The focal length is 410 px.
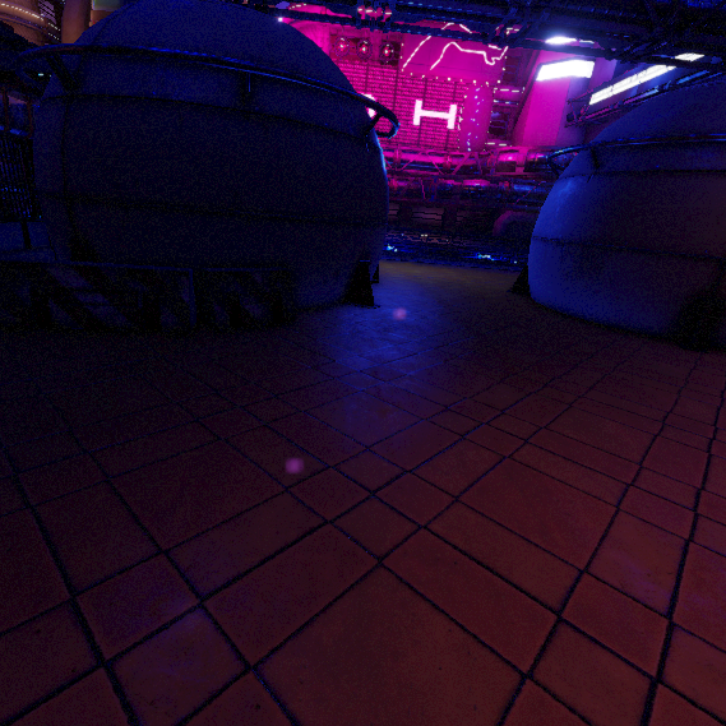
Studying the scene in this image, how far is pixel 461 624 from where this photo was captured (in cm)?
204

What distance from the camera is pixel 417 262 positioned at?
64.3 feet

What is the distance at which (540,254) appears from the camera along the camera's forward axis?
11.1 meters

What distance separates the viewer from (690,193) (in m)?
8.08

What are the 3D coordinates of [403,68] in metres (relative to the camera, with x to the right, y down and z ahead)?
(3.80, -27.69, 39.76)

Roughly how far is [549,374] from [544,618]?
4.33 m

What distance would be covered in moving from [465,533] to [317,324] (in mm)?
5159

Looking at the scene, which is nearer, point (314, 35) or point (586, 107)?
point (586, 107)

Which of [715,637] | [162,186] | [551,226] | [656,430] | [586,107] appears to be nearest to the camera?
[715,637]

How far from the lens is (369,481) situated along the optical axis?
3094 mm

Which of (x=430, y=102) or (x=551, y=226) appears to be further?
(x=430, y=102)

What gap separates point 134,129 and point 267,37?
280 cm

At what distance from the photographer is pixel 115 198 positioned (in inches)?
260

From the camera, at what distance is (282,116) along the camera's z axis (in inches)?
270

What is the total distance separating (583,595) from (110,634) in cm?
247

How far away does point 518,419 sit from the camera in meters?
4.41

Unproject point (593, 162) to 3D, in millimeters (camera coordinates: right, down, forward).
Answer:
(5224, -4518, 9565)

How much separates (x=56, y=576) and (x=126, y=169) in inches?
253

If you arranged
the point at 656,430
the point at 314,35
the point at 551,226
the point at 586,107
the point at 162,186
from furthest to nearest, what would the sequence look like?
the point at 314,35 → the point at 586,107 → the point at 551,226 → the point at 162,186 → the point at 656,430

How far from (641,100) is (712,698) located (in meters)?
39.7

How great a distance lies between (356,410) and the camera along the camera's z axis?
4.22 m

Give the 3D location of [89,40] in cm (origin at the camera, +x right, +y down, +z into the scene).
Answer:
(-456, -536, 693)

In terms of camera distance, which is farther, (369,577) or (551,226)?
(551,226)
